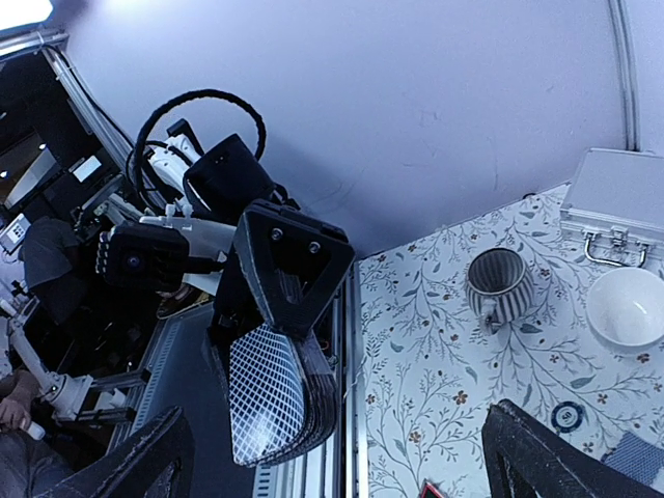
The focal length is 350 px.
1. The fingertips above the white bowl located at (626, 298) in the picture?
no
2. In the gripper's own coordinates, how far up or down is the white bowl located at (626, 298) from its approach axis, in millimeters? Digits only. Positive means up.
-118
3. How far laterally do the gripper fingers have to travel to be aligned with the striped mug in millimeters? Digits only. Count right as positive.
+236
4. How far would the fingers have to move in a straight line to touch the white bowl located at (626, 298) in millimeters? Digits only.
449
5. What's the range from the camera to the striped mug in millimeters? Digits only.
466
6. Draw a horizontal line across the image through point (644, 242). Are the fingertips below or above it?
below
